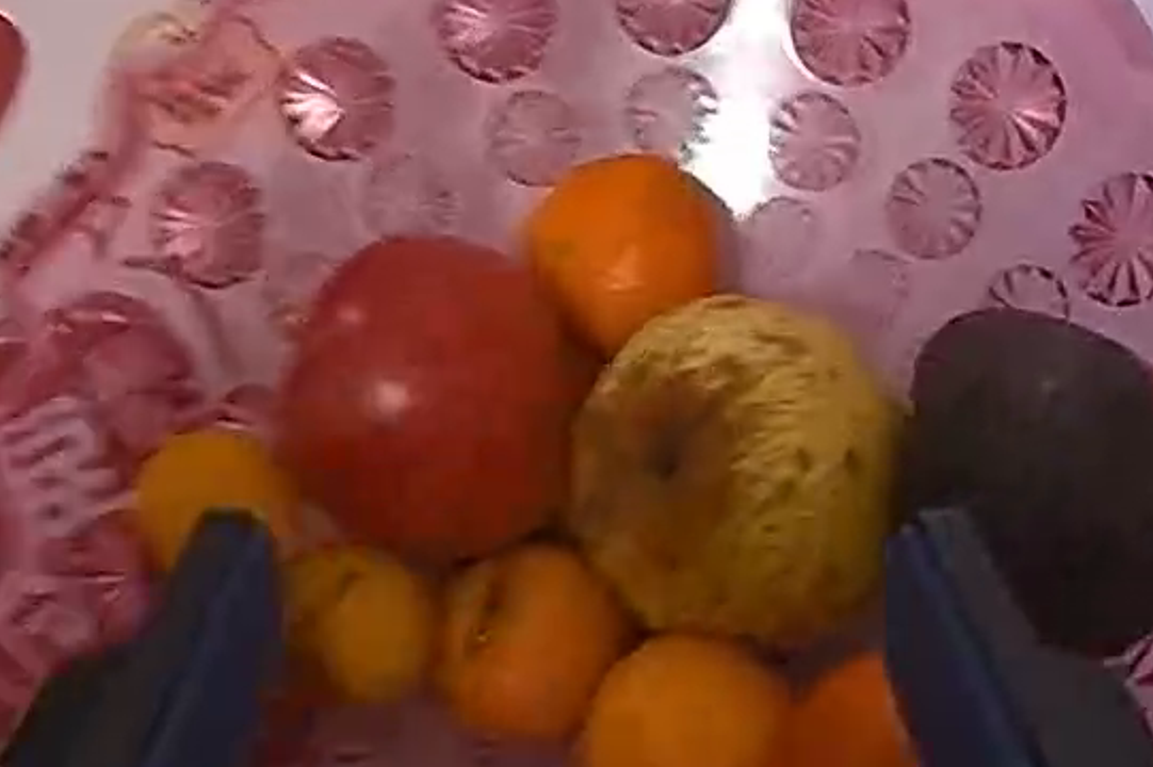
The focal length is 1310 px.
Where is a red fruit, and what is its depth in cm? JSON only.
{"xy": [427, 408], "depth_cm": 24.1}
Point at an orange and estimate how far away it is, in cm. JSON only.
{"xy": [687, 725], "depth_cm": 21.2}
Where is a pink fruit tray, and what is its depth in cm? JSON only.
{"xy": [923, 109], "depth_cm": 30.0}
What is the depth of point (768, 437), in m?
0.229
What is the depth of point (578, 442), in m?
0.251
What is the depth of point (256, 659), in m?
0.104
